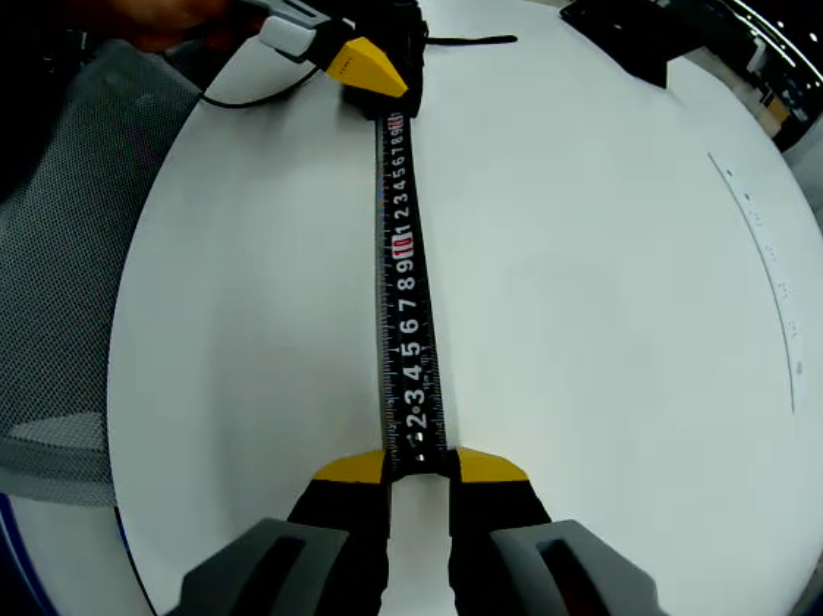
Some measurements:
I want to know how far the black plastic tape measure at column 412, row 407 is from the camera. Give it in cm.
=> 11.4 cm
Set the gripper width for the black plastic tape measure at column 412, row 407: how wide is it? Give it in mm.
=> 22 mm
